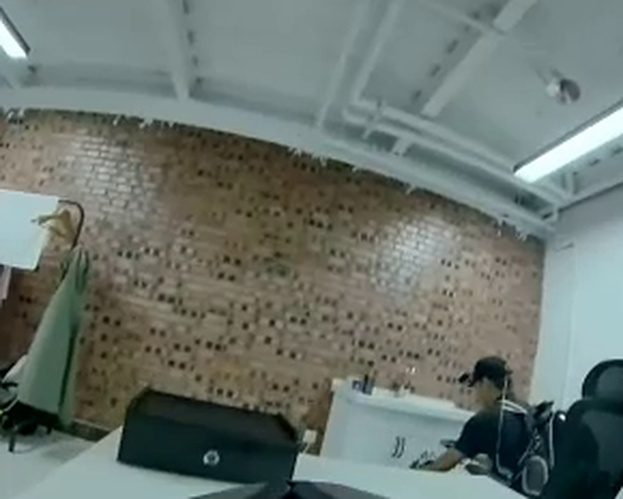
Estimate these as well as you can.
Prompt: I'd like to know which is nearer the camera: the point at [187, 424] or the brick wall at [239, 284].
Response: point at [187, 424]

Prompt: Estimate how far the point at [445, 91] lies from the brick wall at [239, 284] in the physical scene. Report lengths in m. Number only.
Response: 1.863

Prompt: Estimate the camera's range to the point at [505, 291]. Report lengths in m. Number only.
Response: 2.609

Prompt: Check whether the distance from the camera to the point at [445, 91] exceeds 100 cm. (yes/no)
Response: Yes.

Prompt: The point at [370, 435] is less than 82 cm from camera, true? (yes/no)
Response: No.

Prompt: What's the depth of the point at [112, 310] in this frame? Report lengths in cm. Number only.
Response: 196.5

